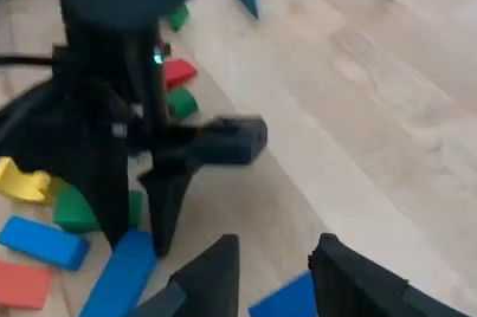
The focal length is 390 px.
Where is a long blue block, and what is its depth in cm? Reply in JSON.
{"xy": [115, 285], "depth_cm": 26.4}
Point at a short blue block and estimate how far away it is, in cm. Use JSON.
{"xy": [284, 310], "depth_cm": 23.1}
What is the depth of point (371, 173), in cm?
27.9
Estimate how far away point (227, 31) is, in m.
0.391
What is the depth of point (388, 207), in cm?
26.4
